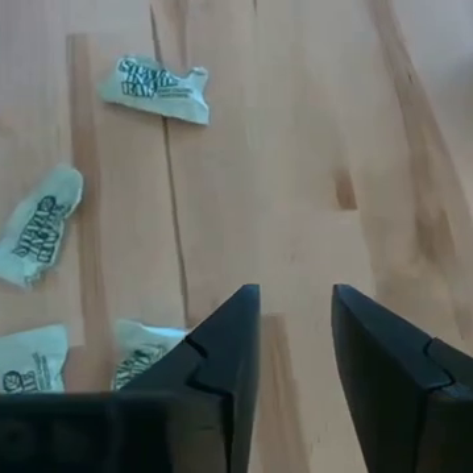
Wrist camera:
[request] In this photo, which way should my eyes move to go from the green-and-white Stevia packet near <142, 86> to the sweetener packet near <25, 355>, right or left?
[reply] left
[request] If the sweetener packet near <25, 355> is tapped gently on its right side as the camera sees it, so it shifts a bit, are the green-and-white Stevia packet near <142, 86> and the sweetener packet near <25, 355> further apart or closer together afterwards?
[reply] further apart
[request] A scan reads the image's pixels row by row starting from the bottom. Which does it reach first, the sweetener packet near <25, 355> or the green-and-white Stevia packet near <142, 86>?
[reply] the sweetener packet
[request] If a gradient fades the image to black at its bottom edge, which of the sweetener packet near <25, 355> or the green-and-white Stevia packet near <142, 86> would be dimmed more?
[reply] the sweetener packet
